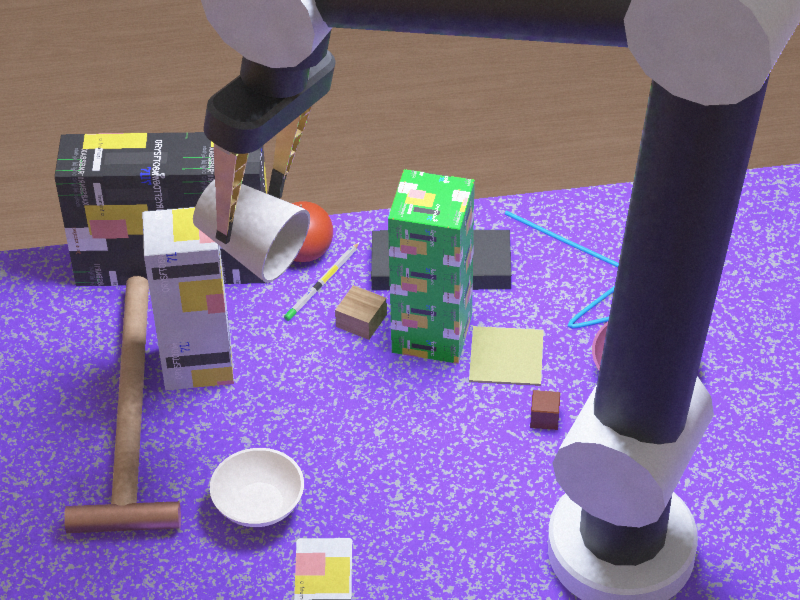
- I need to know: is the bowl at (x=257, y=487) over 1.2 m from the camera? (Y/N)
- Y
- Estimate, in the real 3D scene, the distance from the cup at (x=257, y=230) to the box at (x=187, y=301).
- About 0.20 m
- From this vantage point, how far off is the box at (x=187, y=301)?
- About 1.98 m
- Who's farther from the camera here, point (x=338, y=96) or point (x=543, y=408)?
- Point (x=338, y=96)
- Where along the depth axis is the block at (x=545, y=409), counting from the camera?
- About 2.02 m
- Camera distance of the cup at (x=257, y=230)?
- About 1.81 m
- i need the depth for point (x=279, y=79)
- About 1.70 m
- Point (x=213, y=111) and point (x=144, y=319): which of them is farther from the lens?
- Point (x=144, y=319)
